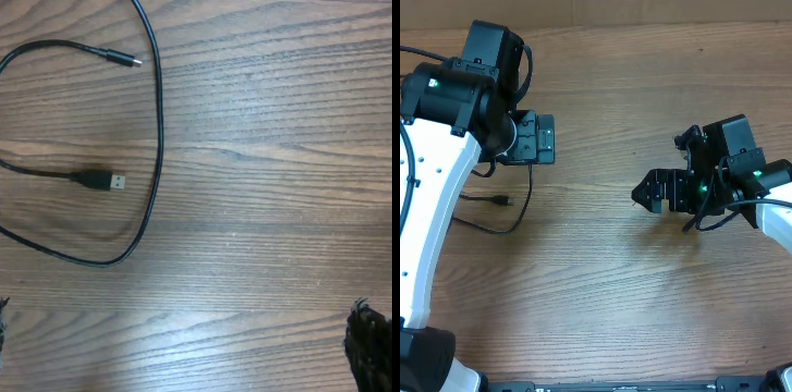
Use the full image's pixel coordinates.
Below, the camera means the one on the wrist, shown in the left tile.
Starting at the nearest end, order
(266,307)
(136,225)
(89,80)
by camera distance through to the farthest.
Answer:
1. (89,80)
2. (136,225)
3. (266,307)

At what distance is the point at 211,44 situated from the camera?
302 mm

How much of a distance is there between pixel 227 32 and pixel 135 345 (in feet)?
0.994

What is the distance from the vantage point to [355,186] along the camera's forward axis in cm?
33.5

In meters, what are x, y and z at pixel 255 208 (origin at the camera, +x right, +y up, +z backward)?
(0.054, -0.012, -0.331)

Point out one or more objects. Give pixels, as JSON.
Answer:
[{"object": "cables", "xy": [91, 177]}]

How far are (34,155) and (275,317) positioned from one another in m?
0.274

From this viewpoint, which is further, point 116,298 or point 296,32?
point 116,298

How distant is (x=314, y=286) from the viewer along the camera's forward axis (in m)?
0.349

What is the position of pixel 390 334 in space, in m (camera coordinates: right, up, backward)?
(0.043, -0.031, -0.080)

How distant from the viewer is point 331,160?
0.328 meters

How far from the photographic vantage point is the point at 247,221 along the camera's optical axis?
33.2 centimetres

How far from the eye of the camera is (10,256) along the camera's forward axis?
0.320 meters

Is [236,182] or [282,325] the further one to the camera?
[282,325]

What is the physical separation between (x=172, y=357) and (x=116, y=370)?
2.25 inches

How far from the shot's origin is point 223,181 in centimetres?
32.4

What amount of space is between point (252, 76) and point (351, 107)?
0.307 ft

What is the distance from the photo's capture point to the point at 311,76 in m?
0.314
